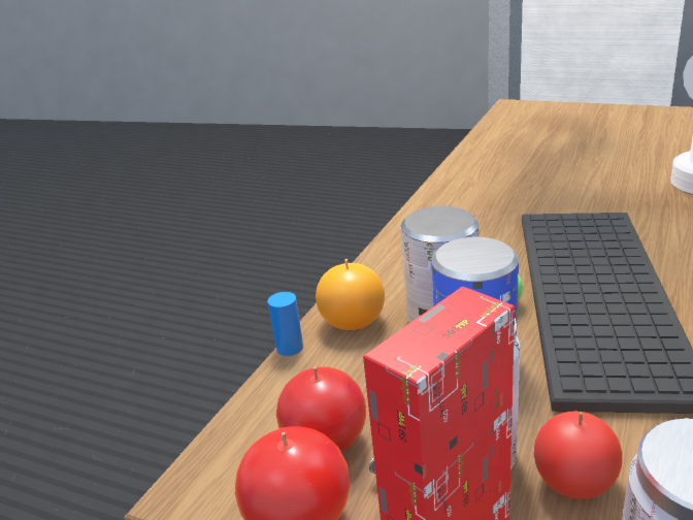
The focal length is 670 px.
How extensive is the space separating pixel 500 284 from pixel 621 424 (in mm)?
147

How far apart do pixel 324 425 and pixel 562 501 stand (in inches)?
7.01

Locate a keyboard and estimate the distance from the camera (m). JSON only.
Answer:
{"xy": [608, 320], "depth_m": 0.629}

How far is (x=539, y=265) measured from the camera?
2.384 feet

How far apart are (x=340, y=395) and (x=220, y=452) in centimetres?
12.0

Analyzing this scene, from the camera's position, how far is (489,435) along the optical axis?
1.284 feet

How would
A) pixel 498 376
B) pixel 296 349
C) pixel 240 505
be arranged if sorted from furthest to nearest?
pixel 296 349
pixel 240 505
pixel 498 376

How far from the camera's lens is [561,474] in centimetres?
44.7

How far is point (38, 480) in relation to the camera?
4.969 feet

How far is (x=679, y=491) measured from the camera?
0.347 m

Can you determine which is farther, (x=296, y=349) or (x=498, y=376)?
(x=296, y=349)

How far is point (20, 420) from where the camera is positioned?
170.2 centimetres

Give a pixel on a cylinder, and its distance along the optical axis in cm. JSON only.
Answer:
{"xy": [286, 323], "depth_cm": 63.9}

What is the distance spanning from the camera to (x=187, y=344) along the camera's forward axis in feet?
6.297

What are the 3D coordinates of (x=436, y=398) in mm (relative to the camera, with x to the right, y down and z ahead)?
(45, 70, 336)

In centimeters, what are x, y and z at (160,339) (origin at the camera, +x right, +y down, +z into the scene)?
(-52.6, 22.7, 195.2)

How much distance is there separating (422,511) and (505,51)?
8.460ft

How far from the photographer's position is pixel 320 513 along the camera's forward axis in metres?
0.433
